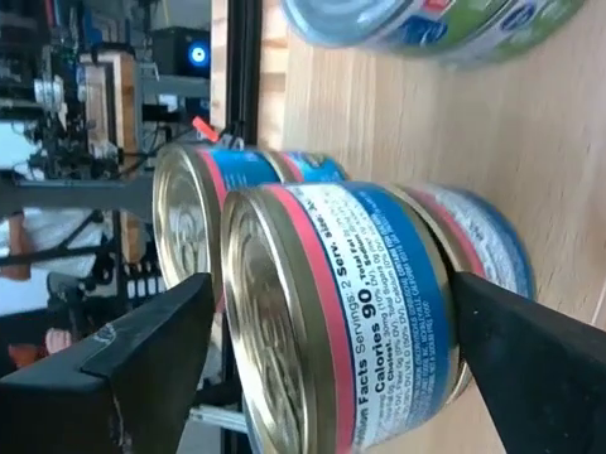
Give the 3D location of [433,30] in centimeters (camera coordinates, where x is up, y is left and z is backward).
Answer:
(5.4, -3.6, -11.2)

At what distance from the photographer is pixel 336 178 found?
0.216m

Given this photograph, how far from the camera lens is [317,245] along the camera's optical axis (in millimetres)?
103

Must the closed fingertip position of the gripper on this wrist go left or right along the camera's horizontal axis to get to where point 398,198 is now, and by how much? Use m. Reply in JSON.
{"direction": "right", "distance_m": 0.019}

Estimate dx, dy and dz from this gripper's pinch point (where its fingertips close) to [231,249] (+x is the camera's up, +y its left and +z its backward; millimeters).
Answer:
(10, 34, -30)

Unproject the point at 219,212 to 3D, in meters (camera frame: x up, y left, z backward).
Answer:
(0.006, 0.036, -0.174)

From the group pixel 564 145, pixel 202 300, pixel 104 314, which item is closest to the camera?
pixel 202 300

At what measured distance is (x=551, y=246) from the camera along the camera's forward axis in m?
0.139

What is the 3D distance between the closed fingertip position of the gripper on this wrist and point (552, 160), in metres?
0.088

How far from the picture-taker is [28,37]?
11.161ft

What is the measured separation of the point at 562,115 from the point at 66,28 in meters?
4.414

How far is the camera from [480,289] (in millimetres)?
94

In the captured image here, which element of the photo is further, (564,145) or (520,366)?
(564,145)

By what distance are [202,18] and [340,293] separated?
128.64 inches

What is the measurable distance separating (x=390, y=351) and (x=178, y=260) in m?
0.140

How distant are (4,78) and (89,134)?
2.173 metres

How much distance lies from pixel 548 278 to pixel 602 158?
0.042m

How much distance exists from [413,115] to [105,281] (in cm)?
190.2

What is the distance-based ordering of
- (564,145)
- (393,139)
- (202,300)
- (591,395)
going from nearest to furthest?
1. (591,395)
2. (202,300)
3. (564,145)
4. (393,139)

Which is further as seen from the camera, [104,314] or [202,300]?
[104,314]

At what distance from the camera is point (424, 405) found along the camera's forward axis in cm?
10.9

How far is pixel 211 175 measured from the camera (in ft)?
0.589

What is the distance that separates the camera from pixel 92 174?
1.584m

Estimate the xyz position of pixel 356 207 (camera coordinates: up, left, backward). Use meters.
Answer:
(0.005, -0.015, -0.114)

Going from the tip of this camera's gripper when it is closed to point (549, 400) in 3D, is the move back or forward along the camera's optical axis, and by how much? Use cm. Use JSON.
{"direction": "back", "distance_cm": 3.8}

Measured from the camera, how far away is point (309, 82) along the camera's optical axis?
241 millimetres
